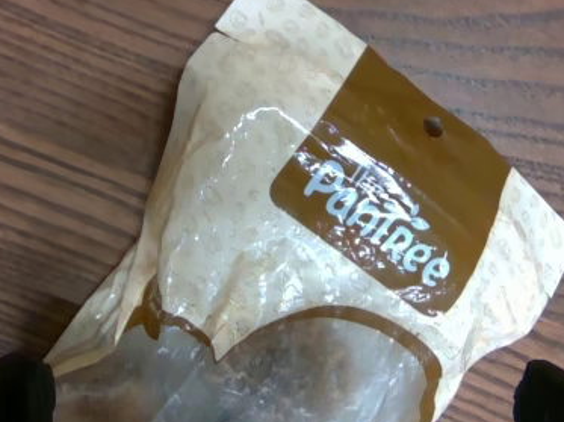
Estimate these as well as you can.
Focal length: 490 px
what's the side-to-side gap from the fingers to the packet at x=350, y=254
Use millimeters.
right 22 millimeters
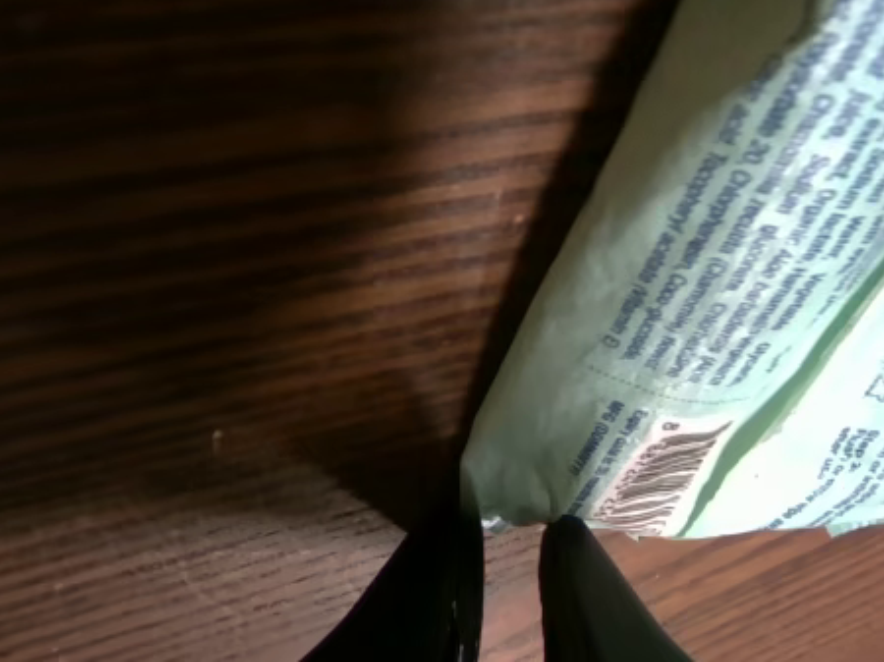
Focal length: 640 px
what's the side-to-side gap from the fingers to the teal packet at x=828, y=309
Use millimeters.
right 36 millimeters
